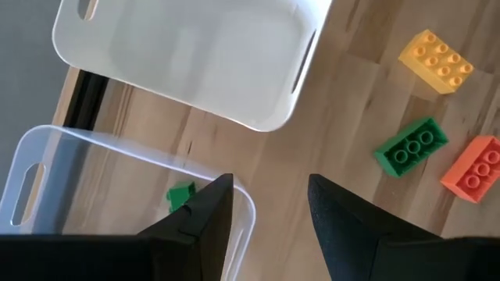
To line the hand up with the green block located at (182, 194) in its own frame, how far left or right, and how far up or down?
You'd move 78 millimeters to the left and 76 millimeters down.
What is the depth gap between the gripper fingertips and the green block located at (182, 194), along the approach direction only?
117 millimeters more.
